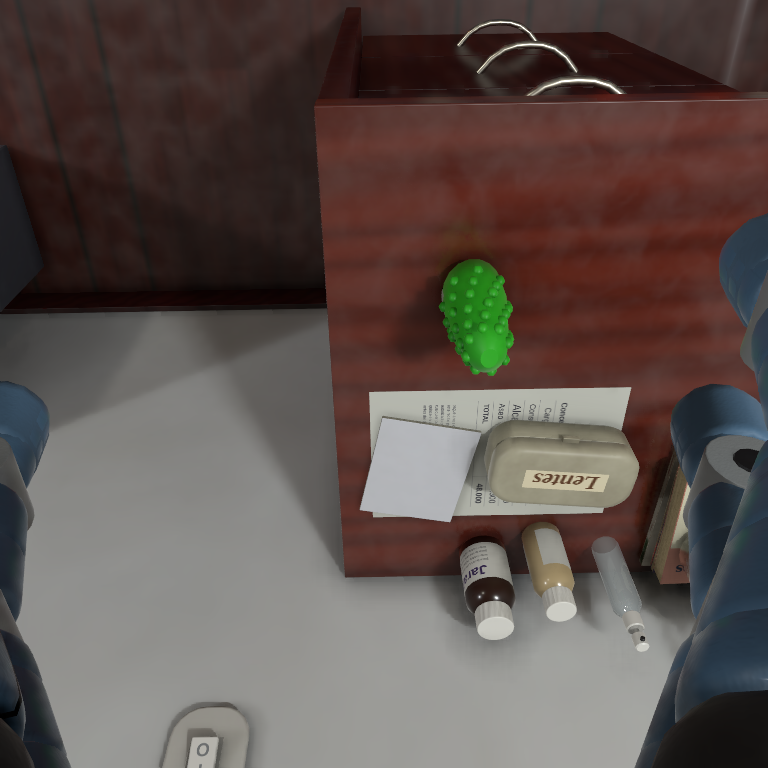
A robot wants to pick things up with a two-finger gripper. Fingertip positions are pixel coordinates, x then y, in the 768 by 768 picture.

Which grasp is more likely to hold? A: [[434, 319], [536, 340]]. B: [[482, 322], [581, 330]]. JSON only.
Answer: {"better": "A", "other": "finger_hits_object"}

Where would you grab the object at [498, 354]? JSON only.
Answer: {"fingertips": [[439, 339], [523, 316]]}

